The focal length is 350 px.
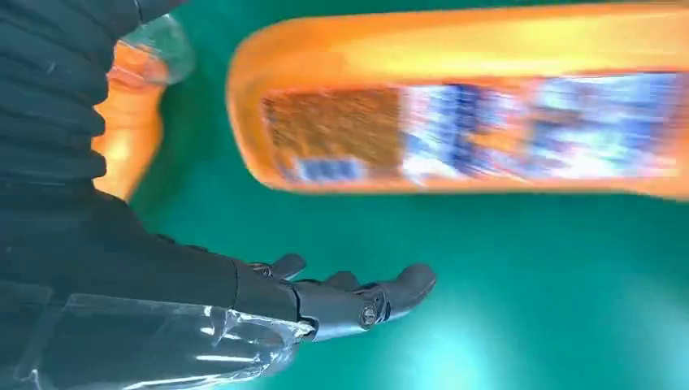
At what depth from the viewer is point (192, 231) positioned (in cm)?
35.9

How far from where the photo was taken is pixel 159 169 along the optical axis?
0.319 meters

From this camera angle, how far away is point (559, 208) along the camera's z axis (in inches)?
10.09

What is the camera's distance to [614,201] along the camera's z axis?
0.244 meters

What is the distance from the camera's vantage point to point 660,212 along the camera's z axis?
0.795 ft

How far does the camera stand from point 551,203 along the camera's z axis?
255mm

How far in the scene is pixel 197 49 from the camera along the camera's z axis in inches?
9.56

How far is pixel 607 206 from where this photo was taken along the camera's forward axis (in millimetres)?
248

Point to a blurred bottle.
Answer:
(487,106)

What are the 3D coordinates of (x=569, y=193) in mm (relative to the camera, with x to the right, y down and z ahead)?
(159, -3, 247)
